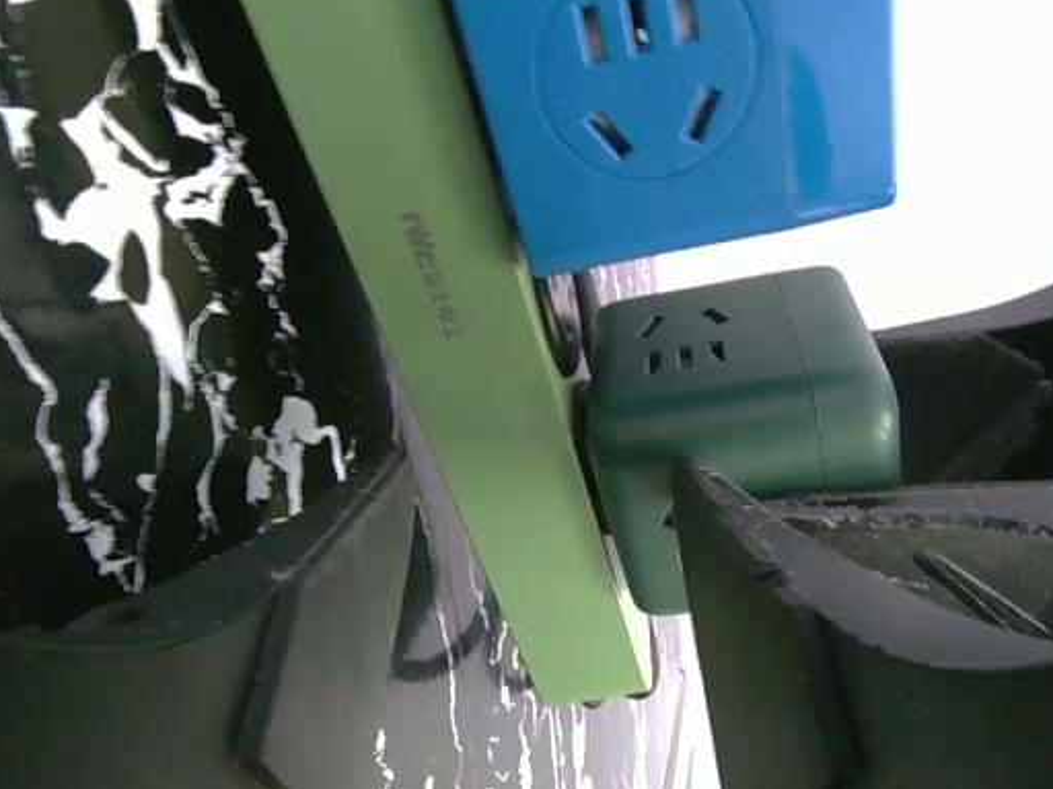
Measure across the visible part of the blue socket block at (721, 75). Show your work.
Actual span: about 5.9 cm
Opposite edges: (475, 78), (890, 74)
Apparent span = sqrt((890 - 475)^2 + (78 - 74)^2) = 415 px
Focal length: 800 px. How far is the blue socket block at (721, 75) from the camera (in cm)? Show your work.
Distance = focal length * actual span / apparent span = 800 * 5.9 / 415 = 11.4 cm
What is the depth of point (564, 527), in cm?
17.0
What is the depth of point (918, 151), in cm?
66.9
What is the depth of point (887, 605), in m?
0.08
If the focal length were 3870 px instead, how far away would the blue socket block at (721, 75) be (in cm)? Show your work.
Distance = focal length * actual span / apparent span = 3870 * 5.9 / 415 = 55.0 cm
